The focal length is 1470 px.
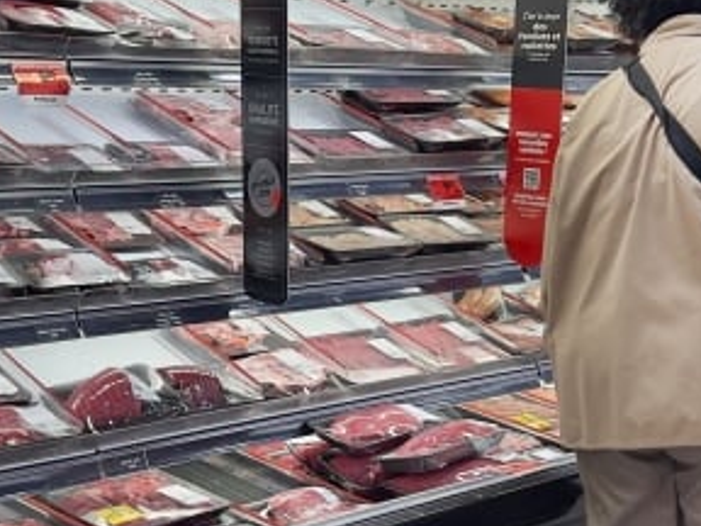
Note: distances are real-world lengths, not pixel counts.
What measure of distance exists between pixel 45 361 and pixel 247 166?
74 cm

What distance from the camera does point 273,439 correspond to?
11.9 ft

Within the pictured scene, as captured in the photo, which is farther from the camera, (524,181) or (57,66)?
(524,181)

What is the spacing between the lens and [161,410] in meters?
3.28

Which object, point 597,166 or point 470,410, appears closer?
point 597,166

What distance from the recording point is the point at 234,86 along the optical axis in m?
3.88

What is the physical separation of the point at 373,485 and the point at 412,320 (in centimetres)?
111

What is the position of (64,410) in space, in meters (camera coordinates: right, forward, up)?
(-0.62, 3.19, -0.32)

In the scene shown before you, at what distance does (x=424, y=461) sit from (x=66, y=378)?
0.90m

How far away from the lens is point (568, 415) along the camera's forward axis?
3107mm

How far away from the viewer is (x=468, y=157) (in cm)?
420

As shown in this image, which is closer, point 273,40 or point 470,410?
point 273,40

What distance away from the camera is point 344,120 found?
4305 millimetres

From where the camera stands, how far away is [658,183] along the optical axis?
2.92 m

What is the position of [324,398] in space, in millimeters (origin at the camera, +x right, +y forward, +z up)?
(-64, 3643, -335)

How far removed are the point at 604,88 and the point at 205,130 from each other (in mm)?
1117

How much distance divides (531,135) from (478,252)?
359 millimetres

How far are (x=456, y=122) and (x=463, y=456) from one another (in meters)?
1.24

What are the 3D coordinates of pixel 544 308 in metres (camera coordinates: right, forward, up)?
(0.42, 3.23, -0.10)

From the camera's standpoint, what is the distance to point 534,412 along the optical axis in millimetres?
3915

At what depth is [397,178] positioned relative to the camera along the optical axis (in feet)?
14.6
